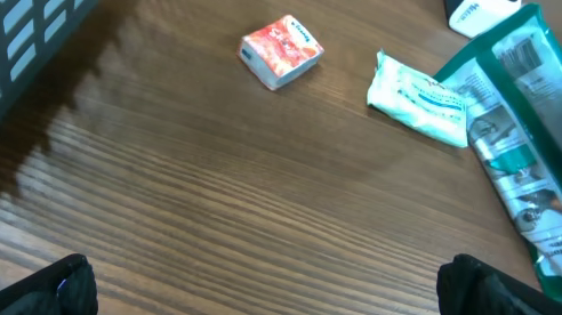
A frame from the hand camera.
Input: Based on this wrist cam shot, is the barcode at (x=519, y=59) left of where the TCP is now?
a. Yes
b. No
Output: b
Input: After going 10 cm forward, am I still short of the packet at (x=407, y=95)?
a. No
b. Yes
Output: b
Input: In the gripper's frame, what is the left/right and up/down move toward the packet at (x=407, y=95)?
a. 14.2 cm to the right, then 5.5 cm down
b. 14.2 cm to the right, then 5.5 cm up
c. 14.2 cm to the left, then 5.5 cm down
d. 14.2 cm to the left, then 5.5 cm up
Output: a
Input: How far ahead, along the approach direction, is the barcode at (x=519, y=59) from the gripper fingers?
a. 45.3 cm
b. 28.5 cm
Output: b
